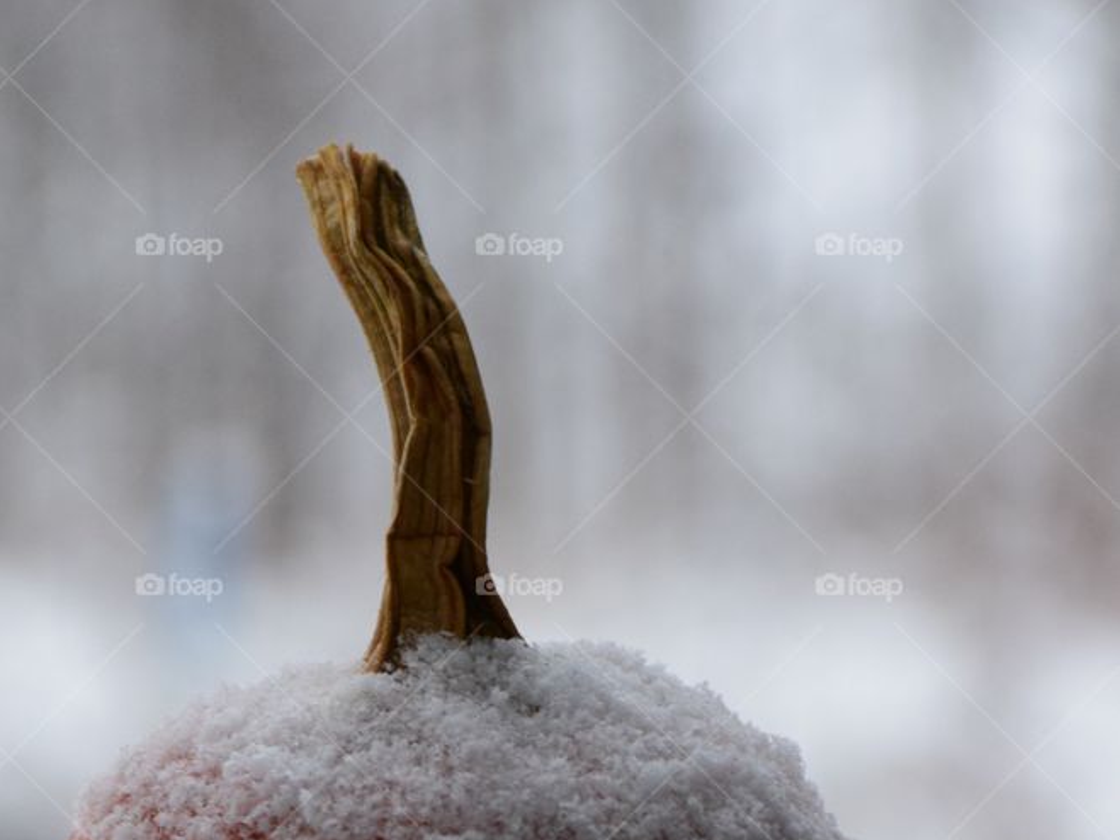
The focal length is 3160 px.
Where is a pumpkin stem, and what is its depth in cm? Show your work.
Pixel: (415, 407)
Edges: (362, 155), (459, 633)
Size in pixels = √((459 − 362)² + (633 − 155)²) = 488 px
True size ≈ 7.6 cm
Depth = focal length × true size ÷ size in pixels = 3160 × 7.6 ÷ 488 = 49.2 cm
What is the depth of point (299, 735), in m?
0.484
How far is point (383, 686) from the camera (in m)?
0.485
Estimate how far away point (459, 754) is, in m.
0.473
